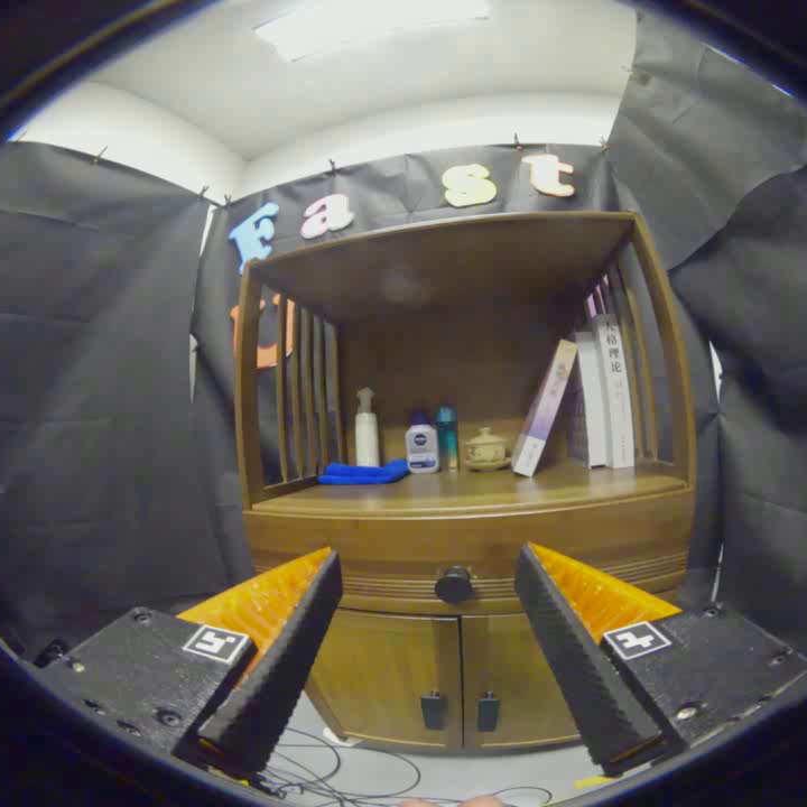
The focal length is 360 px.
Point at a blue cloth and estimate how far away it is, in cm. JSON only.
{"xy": [344, 474], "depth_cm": 59.4}
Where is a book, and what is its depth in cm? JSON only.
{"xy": [558, 373], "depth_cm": 52.0}
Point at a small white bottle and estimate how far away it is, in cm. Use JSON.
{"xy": [424, 457], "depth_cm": 68.0}
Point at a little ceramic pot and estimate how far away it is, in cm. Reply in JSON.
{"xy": [483, 455], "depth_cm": 62.6}
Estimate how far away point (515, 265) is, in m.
0.510
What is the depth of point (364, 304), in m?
0.642
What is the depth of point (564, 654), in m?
0.074
